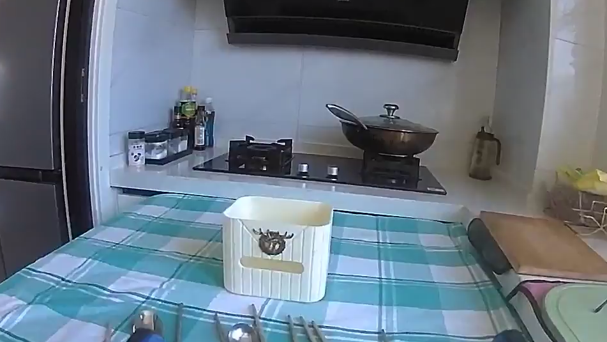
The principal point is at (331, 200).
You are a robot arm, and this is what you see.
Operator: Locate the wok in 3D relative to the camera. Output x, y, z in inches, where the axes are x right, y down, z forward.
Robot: (7.1, -9.3, 44.6)
